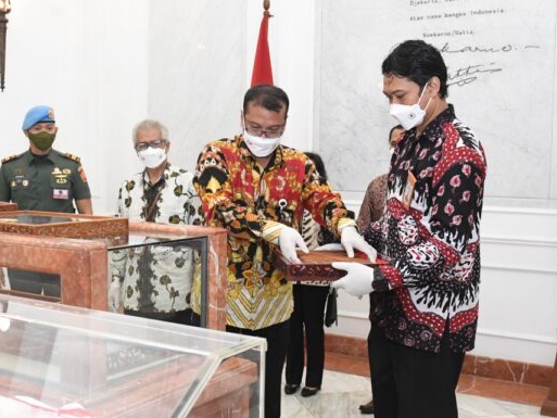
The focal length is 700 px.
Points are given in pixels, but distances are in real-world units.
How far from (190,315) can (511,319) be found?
3795 mm

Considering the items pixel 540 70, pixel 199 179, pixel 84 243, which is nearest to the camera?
pixel 84 243

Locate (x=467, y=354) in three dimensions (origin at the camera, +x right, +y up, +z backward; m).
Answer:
(1.31, -1.01, -4.82)

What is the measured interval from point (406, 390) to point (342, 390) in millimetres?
2365

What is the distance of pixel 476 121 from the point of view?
4807mm

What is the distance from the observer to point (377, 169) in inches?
204

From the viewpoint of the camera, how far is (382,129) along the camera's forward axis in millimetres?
5164

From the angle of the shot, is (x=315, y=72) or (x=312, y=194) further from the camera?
(x=315, y=72)

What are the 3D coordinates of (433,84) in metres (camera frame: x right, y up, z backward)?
(0.47, 0.38, -2.10)

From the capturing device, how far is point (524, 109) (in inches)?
182

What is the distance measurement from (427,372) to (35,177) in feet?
10.2

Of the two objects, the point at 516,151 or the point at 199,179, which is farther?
the point at 516,151

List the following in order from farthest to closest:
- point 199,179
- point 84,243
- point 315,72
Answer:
point 315,72 > point 199,179 > point 84,243

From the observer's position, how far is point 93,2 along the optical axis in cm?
610

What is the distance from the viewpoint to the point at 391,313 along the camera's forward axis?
2.15 m

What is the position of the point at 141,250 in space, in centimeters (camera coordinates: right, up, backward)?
(-24, -7, -124)

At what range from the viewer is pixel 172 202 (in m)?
3.39

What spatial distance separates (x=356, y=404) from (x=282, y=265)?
230cm

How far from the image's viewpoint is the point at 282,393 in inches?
167

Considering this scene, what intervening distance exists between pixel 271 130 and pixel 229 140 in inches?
6.5

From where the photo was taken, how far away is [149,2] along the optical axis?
611 centimetres

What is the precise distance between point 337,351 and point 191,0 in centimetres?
314

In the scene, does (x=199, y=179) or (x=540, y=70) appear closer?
(x=199, y=179)
